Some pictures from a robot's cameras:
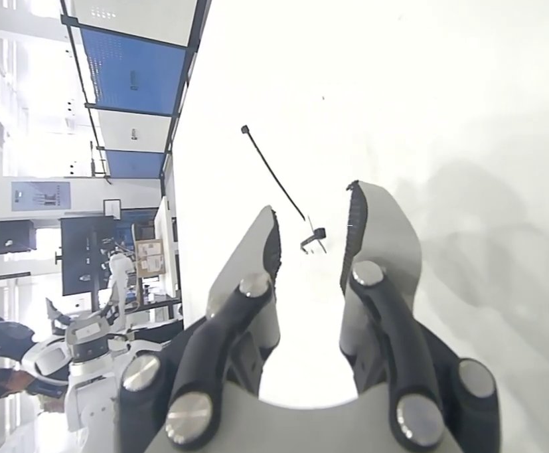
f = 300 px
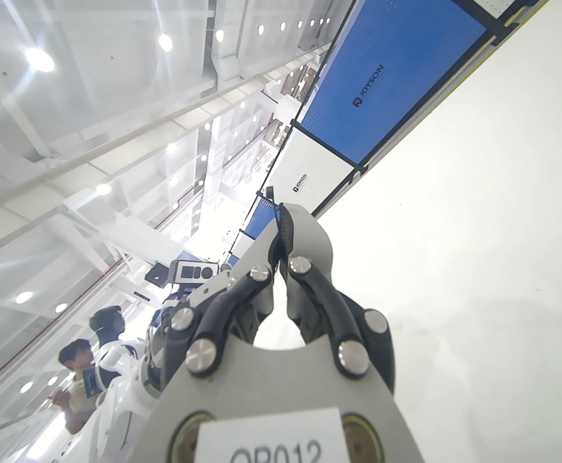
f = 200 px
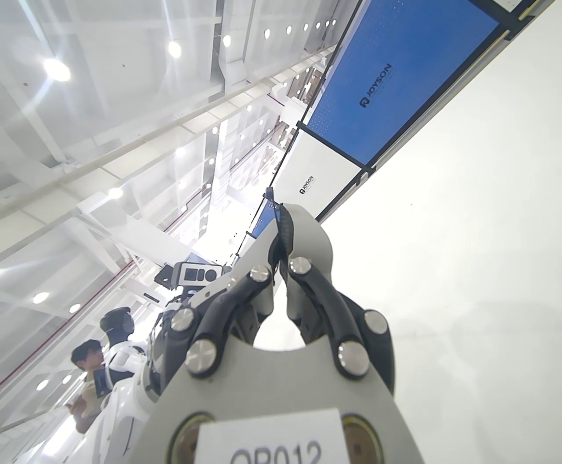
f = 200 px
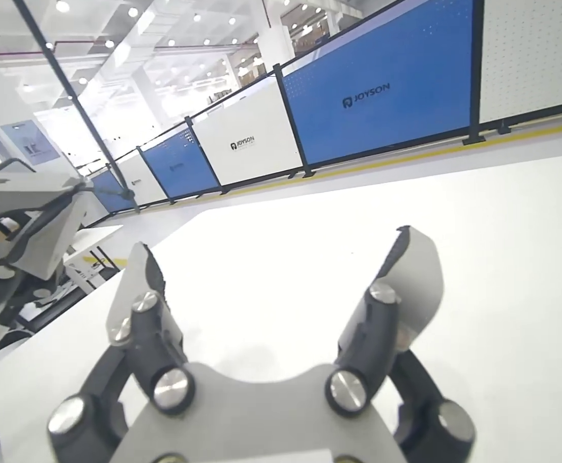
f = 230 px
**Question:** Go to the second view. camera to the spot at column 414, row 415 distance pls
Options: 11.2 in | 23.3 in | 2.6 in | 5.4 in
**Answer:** 5.4 in

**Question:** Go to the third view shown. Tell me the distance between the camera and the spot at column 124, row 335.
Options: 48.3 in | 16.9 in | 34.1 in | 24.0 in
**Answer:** 48.3 in

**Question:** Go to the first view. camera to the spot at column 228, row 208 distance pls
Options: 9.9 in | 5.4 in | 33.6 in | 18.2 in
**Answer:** 18.2 in

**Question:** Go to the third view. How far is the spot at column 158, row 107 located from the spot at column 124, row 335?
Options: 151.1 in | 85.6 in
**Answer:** 151.1 in

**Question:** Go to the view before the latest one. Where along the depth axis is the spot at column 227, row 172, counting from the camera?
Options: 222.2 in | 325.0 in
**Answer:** 222.2 in

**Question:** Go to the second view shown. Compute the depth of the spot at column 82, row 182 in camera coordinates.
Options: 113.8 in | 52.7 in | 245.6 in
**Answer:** 113.8 in

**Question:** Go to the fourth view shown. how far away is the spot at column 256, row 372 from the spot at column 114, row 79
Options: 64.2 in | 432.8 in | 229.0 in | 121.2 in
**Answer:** 229.0 in

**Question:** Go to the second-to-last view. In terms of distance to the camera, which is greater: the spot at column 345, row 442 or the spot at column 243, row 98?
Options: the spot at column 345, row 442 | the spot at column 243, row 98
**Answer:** the spot at column 243, row 98

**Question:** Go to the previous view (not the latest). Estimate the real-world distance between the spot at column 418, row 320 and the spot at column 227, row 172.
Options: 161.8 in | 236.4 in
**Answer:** 236.4 in

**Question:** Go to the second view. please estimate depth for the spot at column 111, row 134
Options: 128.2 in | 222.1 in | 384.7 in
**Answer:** 128.2 in

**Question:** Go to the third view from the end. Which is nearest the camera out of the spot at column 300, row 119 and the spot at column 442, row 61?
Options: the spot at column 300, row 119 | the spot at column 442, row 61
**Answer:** the spot at column 442, row 61

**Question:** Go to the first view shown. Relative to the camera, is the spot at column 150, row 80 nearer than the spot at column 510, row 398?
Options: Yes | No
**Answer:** No

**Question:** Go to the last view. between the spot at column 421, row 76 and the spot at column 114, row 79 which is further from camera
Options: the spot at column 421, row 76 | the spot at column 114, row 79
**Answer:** the spot at column 114, row 79

